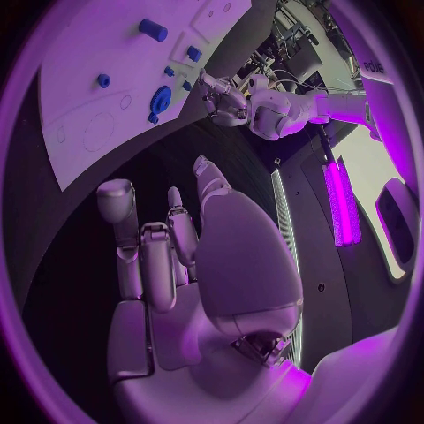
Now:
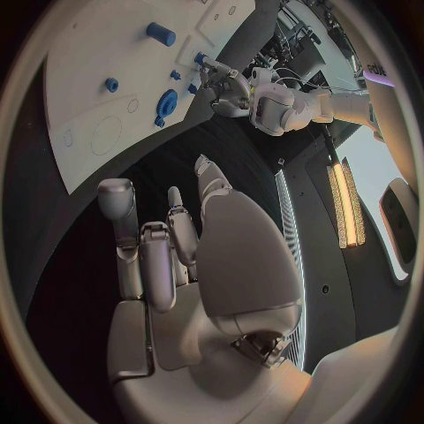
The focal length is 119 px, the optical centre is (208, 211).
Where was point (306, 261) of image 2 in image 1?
[302, 259]
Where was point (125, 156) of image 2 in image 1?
[119, 153]
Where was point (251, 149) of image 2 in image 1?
[247, 148]
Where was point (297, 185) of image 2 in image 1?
[292, 184]
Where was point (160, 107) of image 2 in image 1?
[153, 103]
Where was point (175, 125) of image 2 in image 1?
[169, 123]
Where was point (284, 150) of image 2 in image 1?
[280, 149]
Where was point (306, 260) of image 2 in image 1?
[301, 258]
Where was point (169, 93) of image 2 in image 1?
[162, 89]
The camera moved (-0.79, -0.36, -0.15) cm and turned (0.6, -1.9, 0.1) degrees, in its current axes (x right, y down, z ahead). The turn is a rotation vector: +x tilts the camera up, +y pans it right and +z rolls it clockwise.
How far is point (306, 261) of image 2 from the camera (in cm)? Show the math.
Same point in image 1: (302, 259)
Lens distortion: too large to triangulate
Depth ≈ 102.5 cm
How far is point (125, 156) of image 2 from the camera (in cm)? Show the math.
Same point in image 1: (119, 153)
Lens distortion: too large to triangulate
Depth ≈ 24.0 cm
